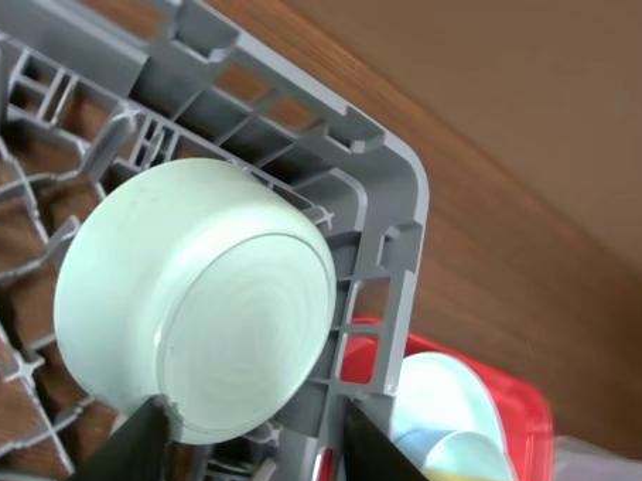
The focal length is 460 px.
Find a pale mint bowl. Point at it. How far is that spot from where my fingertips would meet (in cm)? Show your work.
Where the fingertips would meet: pixel (250, 418), depth ≈ 9.5 cm
Pale mint bowl: pixel (197, 289), depth ≈ 15.2 cm
Forward = object depth - fingertip depth = 15.2 - 9.5 = 5.7 cm
Right of the fingertips ≈ -1.8 cm
Down from the fingertips ≈ -2.3 cm
Total distance = √(forward² + right² + down²) = √(5.7² + (-1.8)² + (-2.3)²) = 6.4 cm
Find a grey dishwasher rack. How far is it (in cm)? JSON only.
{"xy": [395, 184], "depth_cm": 27.0}
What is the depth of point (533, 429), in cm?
43.8
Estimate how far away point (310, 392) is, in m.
0.272
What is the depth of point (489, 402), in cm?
38.7
